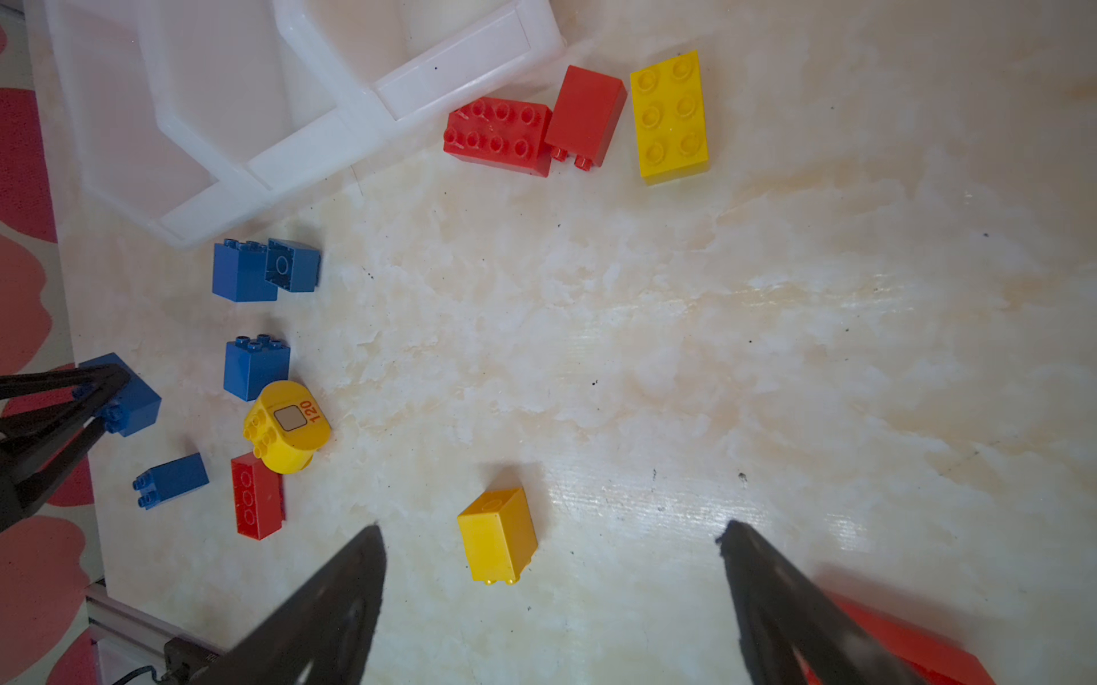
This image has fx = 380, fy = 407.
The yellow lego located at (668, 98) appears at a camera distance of 0.185 meters.
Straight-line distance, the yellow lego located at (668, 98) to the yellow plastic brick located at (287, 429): 0.330 meters.
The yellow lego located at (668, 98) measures 0.031 meters across.
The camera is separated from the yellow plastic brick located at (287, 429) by 0.293 meters.
